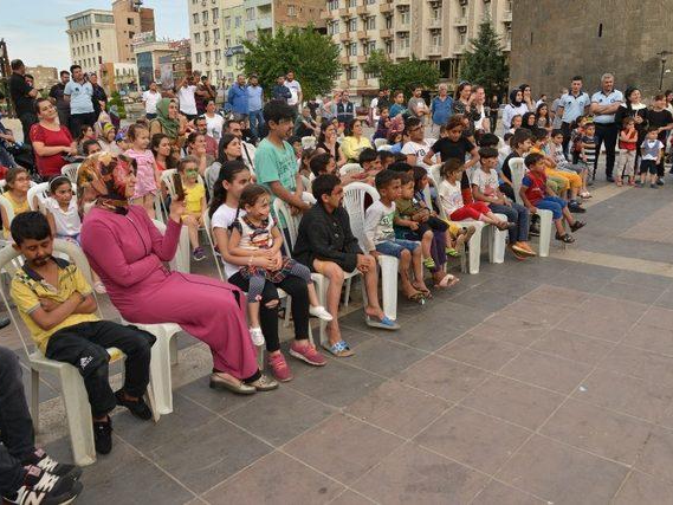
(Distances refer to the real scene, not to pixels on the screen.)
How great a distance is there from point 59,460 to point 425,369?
2.28 metres

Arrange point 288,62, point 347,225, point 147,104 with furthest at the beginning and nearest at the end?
1. point 288,62
2. point 147,104
3. point 347,225

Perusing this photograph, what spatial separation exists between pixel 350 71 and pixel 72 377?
219 ft

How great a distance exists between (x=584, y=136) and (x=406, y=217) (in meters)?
7.17

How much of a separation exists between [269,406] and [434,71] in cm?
5268

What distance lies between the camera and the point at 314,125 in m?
14.4

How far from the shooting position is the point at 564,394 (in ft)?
11.4

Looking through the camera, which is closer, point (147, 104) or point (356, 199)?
point (356, 199)

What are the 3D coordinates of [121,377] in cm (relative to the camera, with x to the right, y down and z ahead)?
(-150, 87, 388)

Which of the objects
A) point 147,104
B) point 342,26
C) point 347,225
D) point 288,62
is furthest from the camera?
point 342,26

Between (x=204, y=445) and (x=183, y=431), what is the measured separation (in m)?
0.21

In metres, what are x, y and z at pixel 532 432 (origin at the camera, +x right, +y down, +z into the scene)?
(1.09, 1.00, 3.08)

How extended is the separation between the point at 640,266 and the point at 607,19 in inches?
1111

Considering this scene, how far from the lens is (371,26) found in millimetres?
61901

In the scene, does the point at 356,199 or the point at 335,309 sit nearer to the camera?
the point at 335,309

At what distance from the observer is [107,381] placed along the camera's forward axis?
9.62 feet

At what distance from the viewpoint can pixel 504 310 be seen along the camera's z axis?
16.0 ft

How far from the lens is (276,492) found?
2663 mm

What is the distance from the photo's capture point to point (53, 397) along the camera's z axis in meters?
3.60

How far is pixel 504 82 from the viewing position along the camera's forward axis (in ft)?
157

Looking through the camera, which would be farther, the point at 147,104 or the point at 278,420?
the point at 147,104

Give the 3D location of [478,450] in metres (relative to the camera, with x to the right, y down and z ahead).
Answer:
(0.75, 1.05, 2.94)

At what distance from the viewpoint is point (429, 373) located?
379 cm
